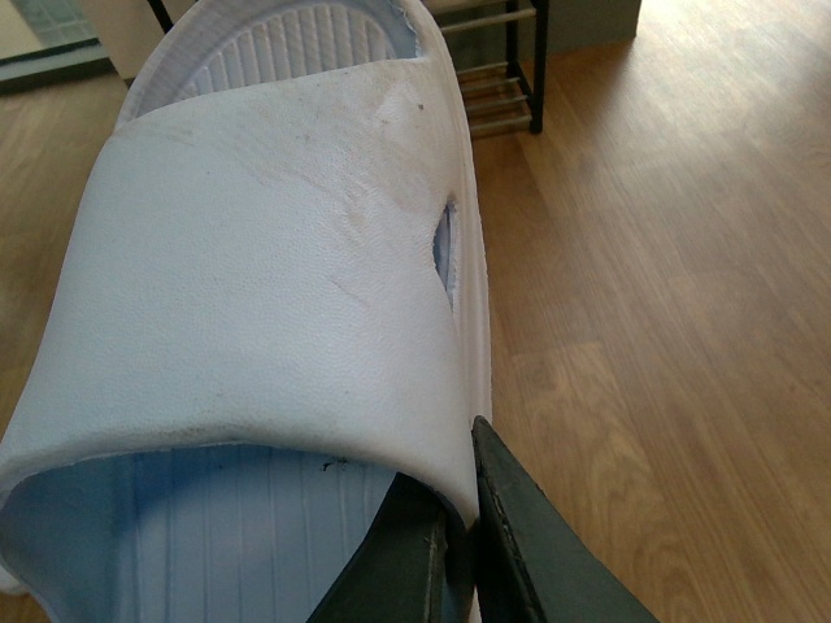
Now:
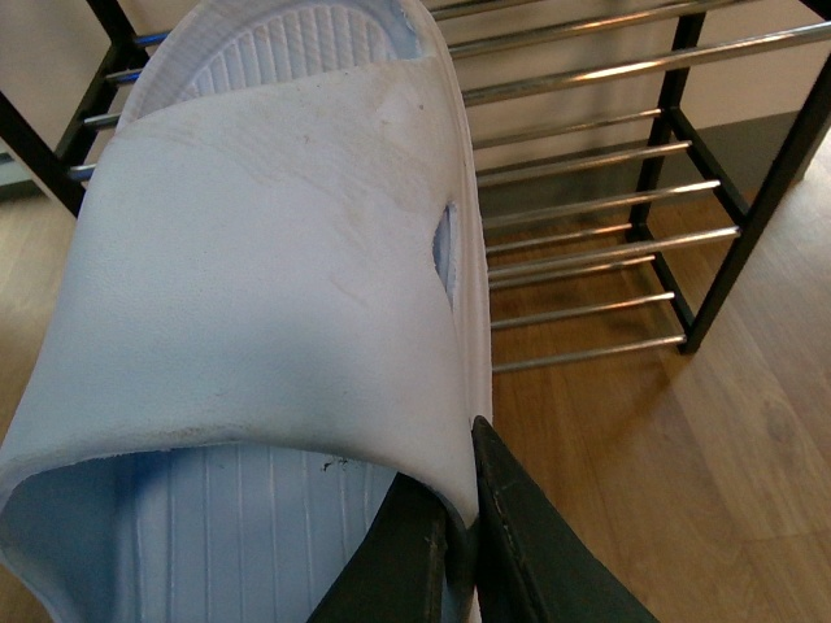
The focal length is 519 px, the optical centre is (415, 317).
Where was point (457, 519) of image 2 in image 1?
on the gripper
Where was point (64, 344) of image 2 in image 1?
on the gripper
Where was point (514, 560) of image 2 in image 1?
on the gripper
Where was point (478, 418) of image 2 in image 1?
on the gripper
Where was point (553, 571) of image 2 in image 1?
on the gripper
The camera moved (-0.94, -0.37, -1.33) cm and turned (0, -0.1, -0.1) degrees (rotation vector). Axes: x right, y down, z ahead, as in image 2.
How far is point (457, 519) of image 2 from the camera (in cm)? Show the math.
Same point in image 1: it moves with the camera, so can't triangulate
Estimated depth ≈ 7.3 cm
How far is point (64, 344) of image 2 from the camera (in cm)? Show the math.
Same point in image 1: it moves with the camera, so can't triangulate
Estimated depth ≈ 8.0 cm
